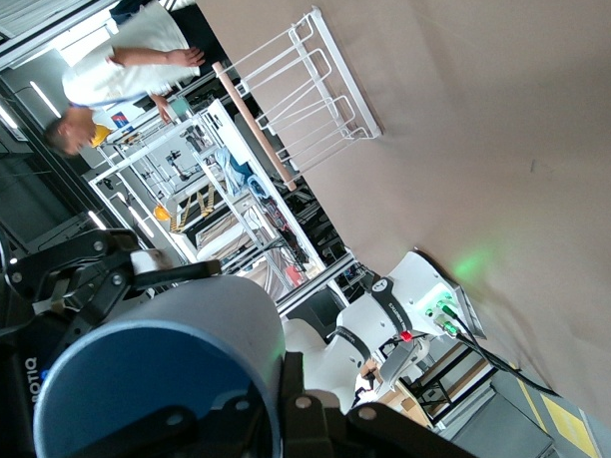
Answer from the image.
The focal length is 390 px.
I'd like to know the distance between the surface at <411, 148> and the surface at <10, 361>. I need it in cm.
Approximately 57.1 centimeters.
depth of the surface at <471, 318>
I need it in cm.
Roughly 85.4 centimeters.
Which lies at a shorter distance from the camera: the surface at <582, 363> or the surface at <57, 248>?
The surface at <57, 248> is closer.
